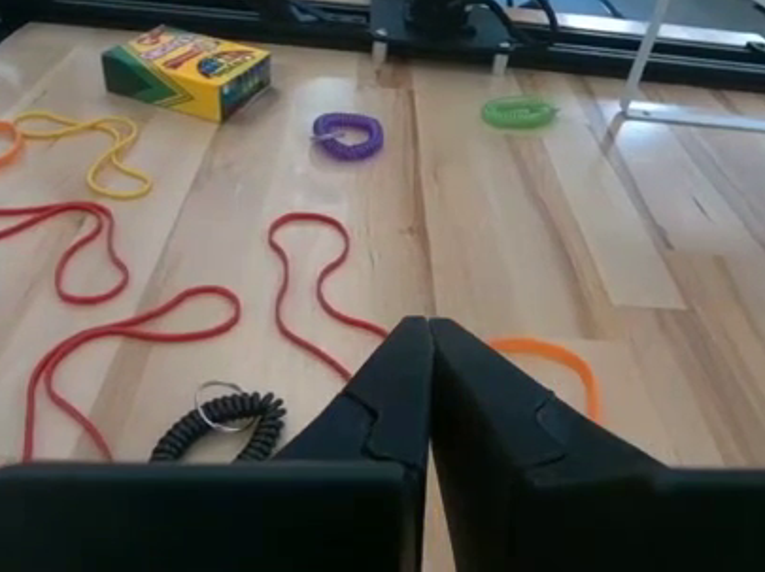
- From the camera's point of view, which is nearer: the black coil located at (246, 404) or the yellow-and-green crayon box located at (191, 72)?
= black coil
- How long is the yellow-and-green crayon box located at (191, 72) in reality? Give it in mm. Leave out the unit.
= 109
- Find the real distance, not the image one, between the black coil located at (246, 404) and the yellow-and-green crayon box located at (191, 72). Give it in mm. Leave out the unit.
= 268
